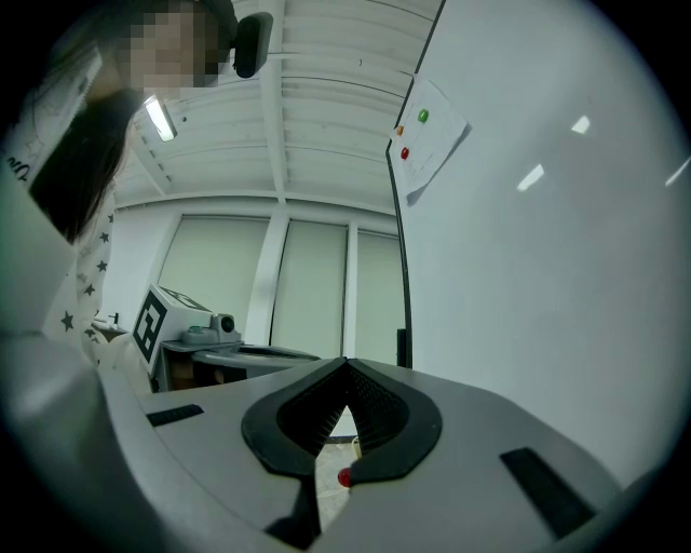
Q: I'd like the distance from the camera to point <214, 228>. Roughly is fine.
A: approx. 1.72 meters
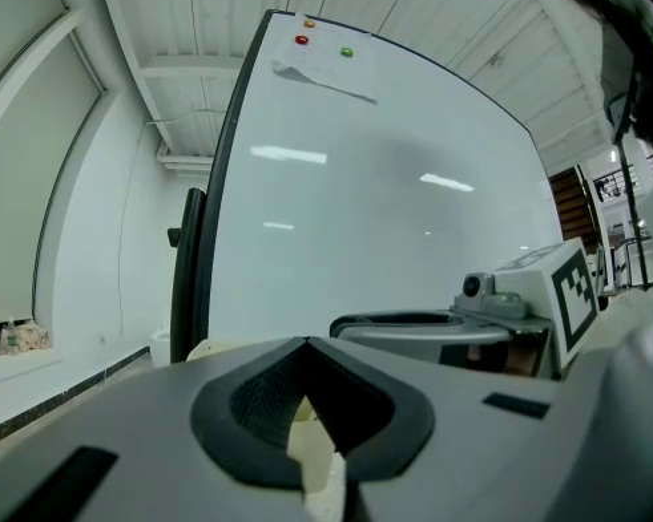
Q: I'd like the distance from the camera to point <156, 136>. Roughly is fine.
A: approx. 1.73 meters
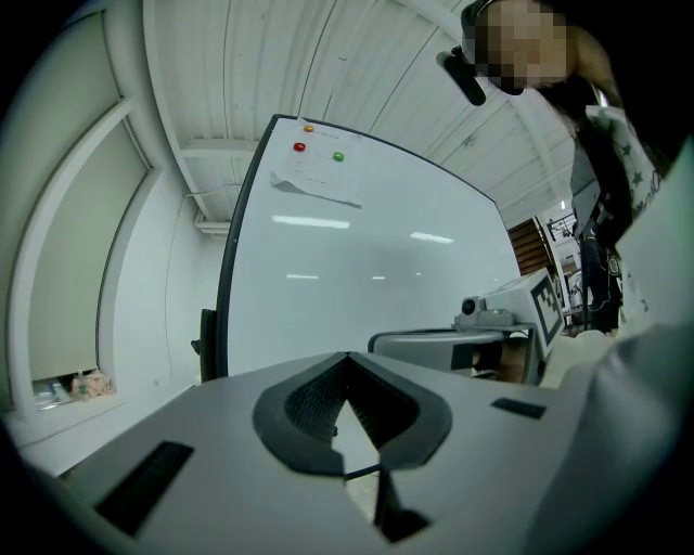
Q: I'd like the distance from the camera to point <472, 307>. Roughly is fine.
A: approx. 0.15 meters
